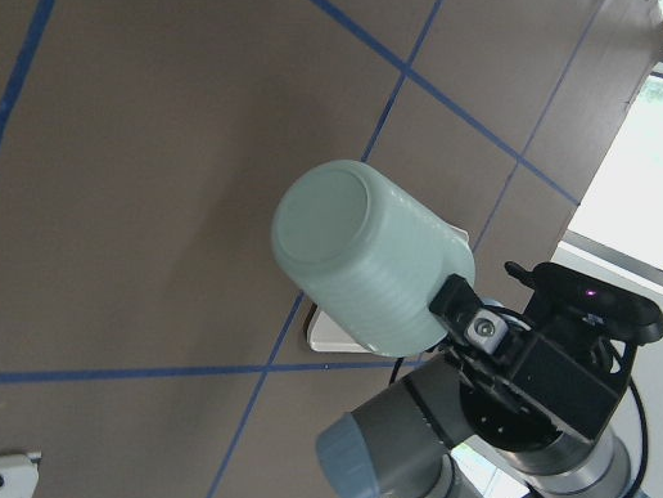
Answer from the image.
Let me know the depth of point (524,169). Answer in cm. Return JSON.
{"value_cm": 104.9}
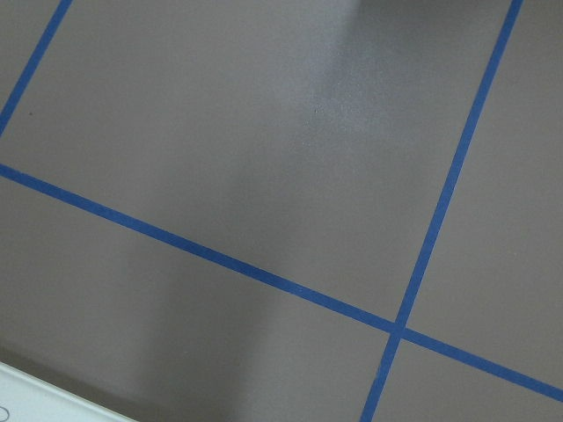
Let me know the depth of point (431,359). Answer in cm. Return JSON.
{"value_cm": 36.2}
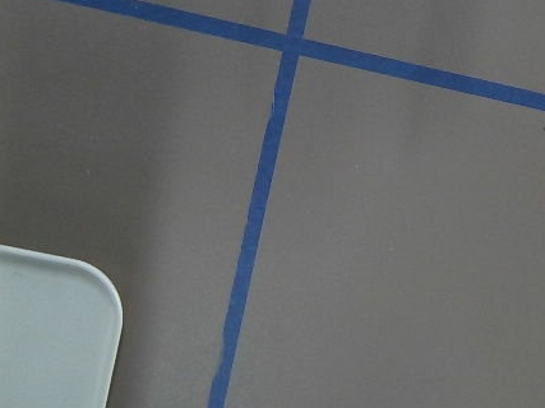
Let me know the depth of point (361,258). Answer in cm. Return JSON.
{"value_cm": 36.7}
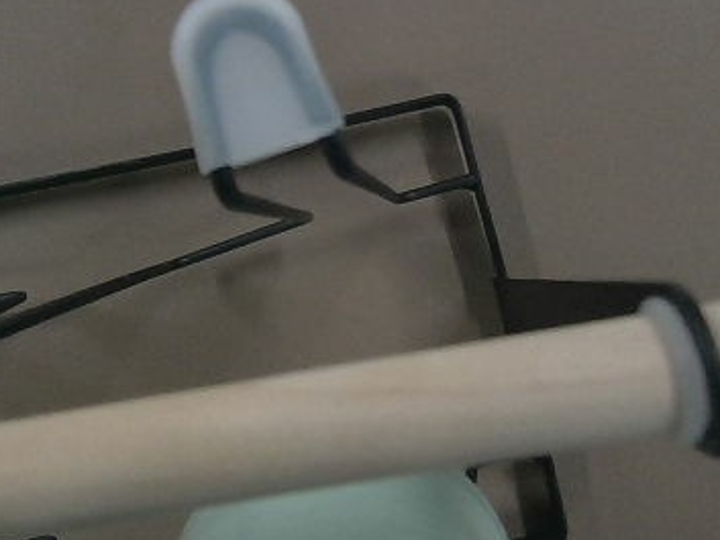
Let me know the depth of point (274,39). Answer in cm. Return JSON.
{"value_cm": 12.2}
